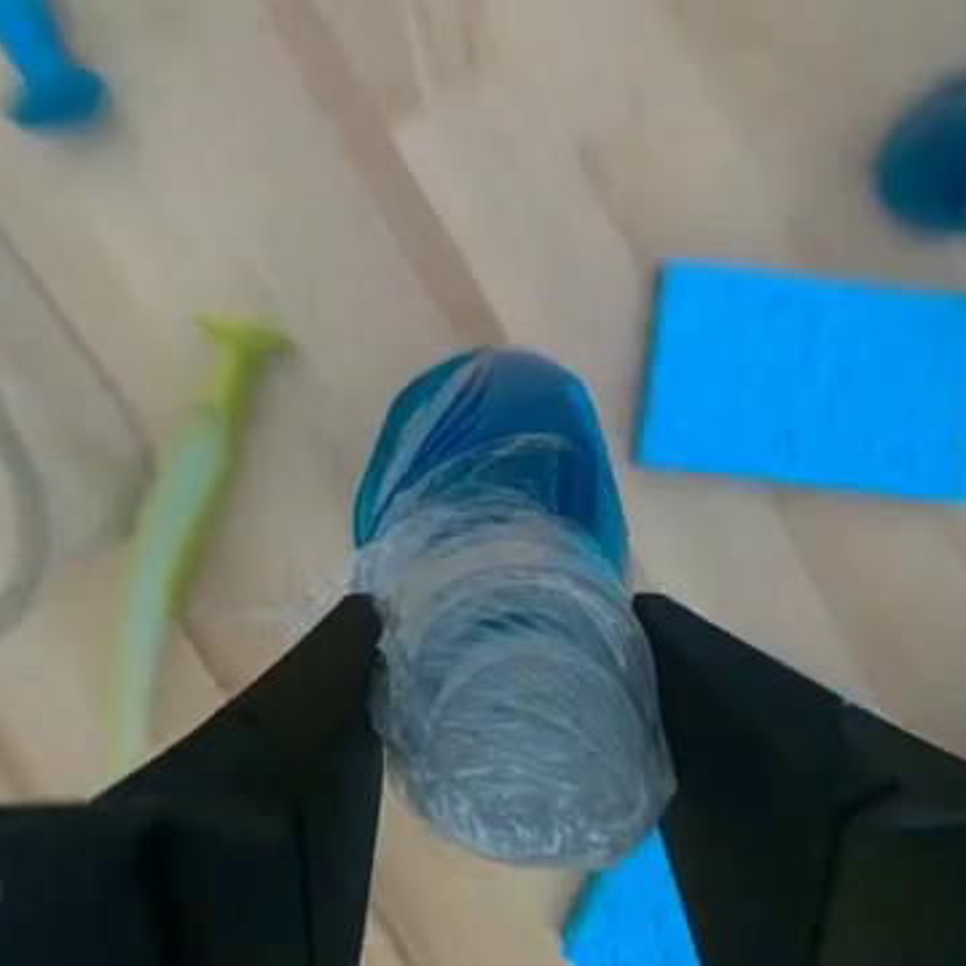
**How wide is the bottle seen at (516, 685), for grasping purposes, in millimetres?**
29 mm.

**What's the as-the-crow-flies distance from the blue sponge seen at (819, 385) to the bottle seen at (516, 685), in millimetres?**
212 mm.

